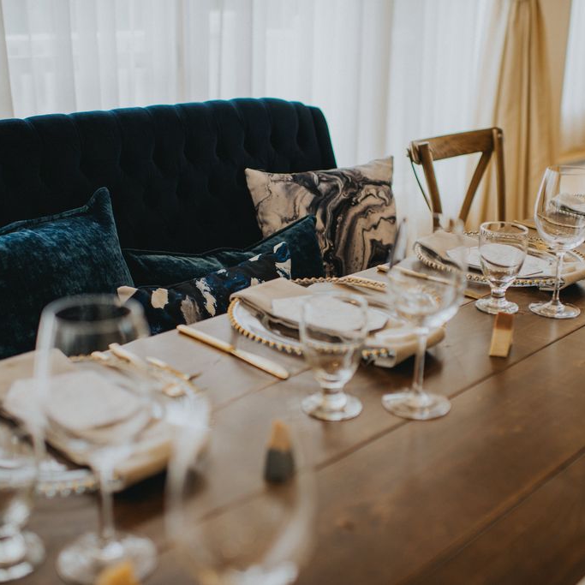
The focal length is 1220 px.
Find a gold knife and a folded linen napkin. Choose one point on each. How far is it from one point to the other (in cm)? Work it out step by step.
Gold knife: at (236, 353), depth ≈ 160.4 cm
Folded linen napkin: at (375, 340), depth ≈ 160.2 cm
Difference across the image ≈ 18.2 cm
Depth difference = 160.4 − 160.2 = 0.2 cm
Total distance = √(difference across the image² + depth difference²) = √(18.2² + 0.2²) = 18.2 cm
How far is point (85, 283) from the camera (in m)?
2.05
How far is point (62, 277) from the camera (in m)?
2.02
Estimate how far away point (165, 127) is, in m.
2.40
